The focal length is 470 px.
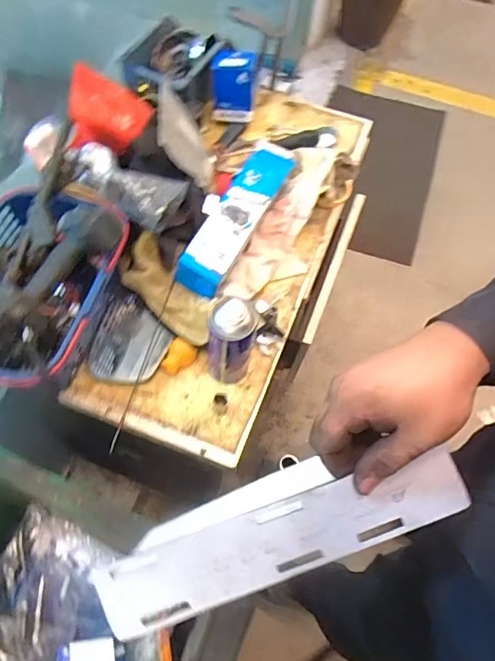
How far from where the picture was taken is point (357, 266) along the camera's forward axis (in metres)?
1.68

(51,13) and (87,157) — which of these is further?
(51,13)

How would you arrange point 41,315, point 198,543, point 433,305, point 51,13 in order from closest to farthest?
point 198,543, point 41,315, point 51,13, point 433,305

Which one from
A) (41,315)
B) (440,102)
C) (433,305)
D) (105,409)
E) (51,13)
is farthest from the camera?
(440,102)

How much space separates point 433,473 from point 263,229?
537mm

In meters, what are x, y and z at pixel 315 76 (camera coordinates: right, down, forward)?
(0.283, -1.071, 2.087)

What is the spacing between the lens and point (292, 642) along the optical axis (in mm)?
1141

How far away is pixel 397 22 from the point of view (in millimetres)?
2279

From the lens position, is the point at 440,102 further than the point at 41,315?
Yes

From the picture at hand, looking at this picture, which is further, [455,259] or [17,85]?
[455,259]

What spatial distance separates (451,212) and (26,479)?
1760 millimetres

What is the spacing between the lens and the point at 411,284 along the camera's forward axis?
164.7 centimetres

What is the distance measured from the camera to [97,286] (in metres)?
0.68

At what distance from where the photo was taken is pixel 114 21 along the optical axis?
1223 mm

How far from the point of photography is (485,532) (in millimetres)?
339

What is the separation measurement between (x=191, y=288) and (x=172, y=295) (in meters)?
0.03

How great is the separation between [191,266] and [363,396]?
44.4 centimetres

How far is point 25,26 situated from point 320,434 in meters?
1.39

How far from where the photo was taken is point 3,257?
2.372ft

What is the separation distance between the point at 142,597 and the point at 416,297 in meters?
1.47

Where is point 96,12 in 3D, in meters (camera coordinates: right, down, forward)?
(-0.382, -0.795, 1.205)

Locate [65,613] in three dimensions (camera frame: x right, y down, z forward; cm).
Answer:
(-31.3, 48.6, 75.4)

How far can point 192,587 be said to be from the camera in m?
0.34
